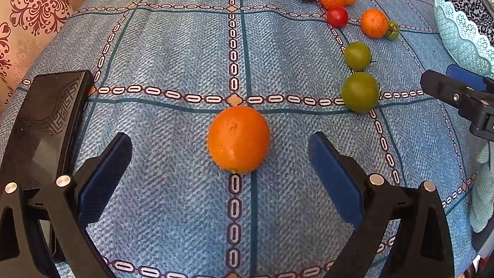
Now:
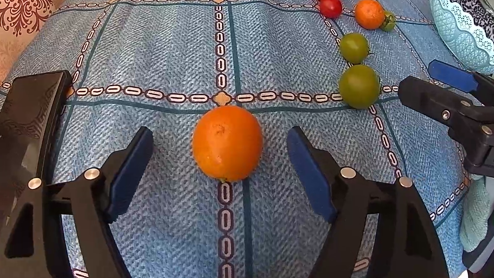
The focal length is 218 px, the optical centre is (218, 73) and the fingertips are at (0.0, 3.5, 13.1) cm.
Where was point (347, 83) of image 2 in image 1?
[350, 89]
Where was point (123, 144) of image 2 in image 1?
[143, 138]
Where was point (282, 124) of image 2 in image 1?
[288, 124]
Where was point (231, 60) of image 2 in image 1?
[243, 65]
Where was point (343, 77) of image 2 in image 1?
[345, 83]
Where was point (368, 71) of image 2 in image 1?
[369, 79]
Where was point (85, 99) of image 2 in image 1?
[107, 97]
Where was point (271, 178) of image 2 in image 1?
[276, 172]
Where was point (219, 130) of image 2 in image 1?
[232, 127]
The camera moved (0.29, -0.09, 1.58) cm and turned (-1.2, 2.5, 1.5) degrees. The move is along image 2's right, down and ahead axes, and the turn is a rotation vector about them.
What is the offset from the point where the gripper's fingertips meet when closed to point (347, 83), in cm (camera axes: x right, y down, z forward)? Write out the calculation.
Same point in image 1: (350, 89)
Lens distortion: too large to triangulate
Depth: about 13.9 cm
Right of the camera: about 9.5 cm
Down from the camera: about 0.7 cm
Offset = (right, down, depth) - fingertips = (9.5, 0.7, 13.9) - (0.0, 3.5, 13.1) = (9.5, -2.8, 0.8) cm
Would the fingertips close on that exact spot? no
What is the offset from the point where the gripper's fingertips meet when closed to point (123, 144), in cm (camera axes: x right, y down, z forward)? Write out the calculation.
Same point in image 1: (143, 138)
Lens distortion: too large to triangulate
Depth: about 12.0 cm
Right of the camera: about -5.9 cm
Down from the camera: about 4.3 cm
Offset = (right, down, depth) - fingertips = (-5.9, 4.3, 12.0) - (0.0, 3.5, 13.1) = (-5.9, 0.8, -1.1) cm
Would the fingertips close on that exact spot? no
